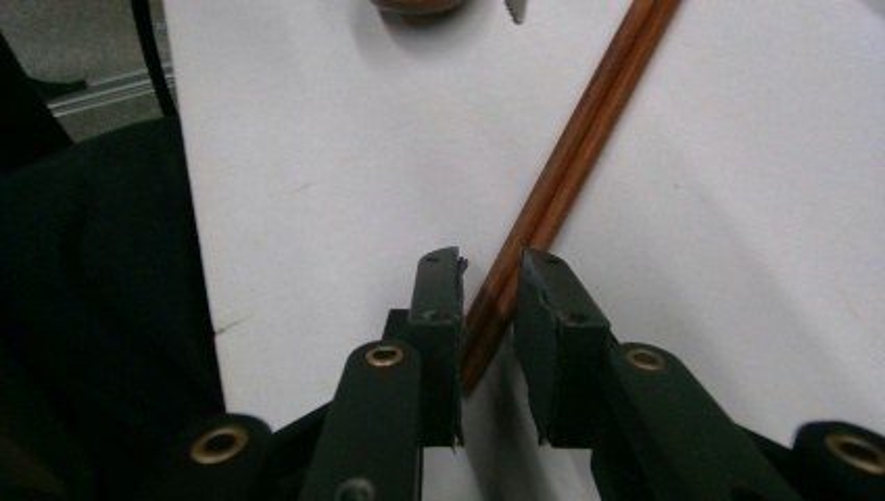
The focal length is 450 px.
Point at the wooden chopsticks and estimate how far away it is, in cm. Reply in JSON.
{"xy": [568, 174], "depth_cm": 12.9}
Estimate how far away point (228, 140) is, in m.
0.144
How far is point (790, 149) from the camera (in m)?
0.132
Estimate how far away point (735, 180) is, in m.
0.129
